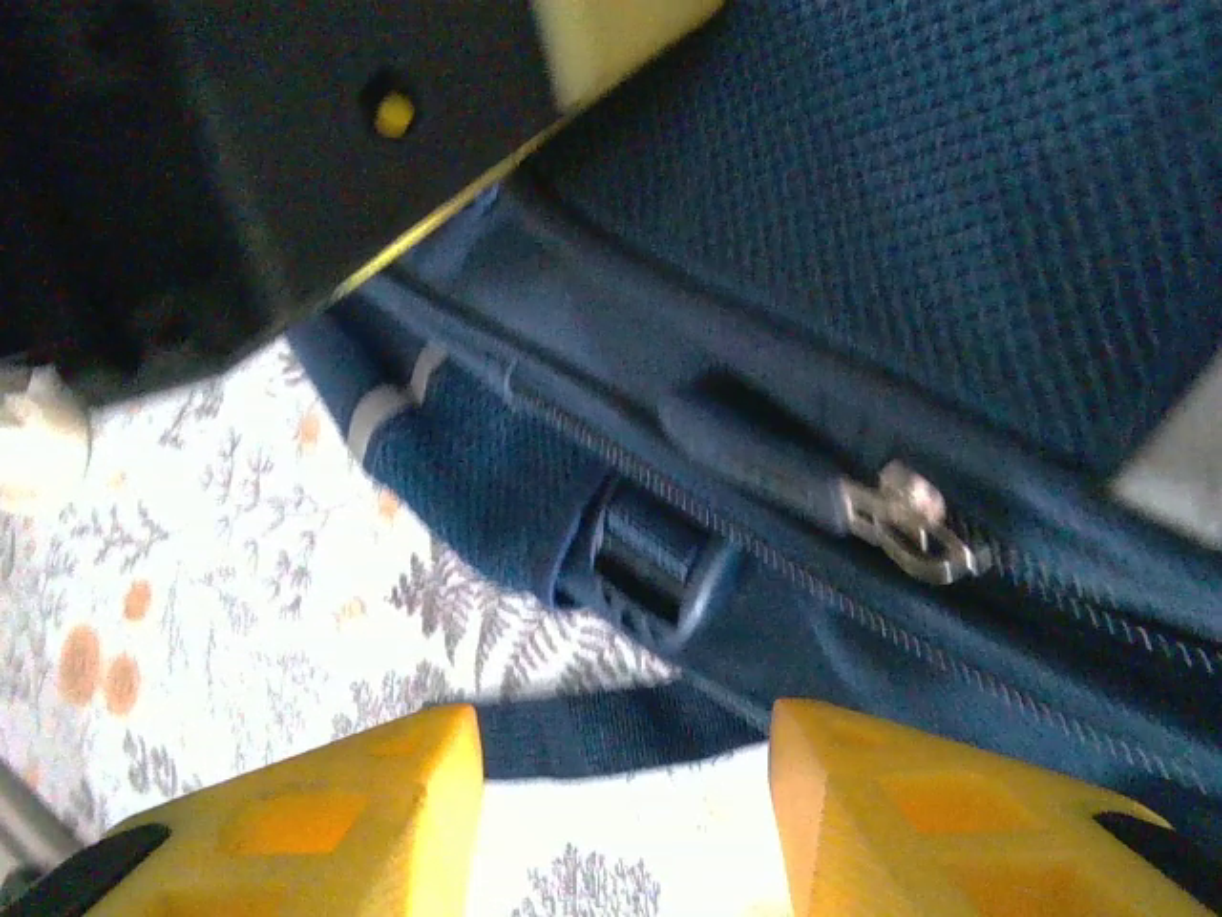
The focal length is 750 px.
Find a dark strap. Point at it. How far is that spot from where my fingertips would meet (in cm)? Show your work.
Where the fingertips would meet: at (626, 742), depth ≈ 9.3 cm
Dark strap: at (611, 738), depth ≈ 21.2 cm
Forward = object depth - fingertip depth = 21.2 - 9.3 = 11.9 cm
Right of the fingertips ≈ -0.3 cm
Down from the fingertips ≈ 4.4 cm
Total distance = sqrt(forward^2 + right^2 + down^2) = sqrt(11.9^2 + (-0.3)^2 + 4.4^2) = 12.7 cm
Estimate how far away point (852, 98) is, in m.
0.079
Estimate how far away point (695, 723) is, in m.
0.200
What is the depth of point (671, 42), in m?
0.084
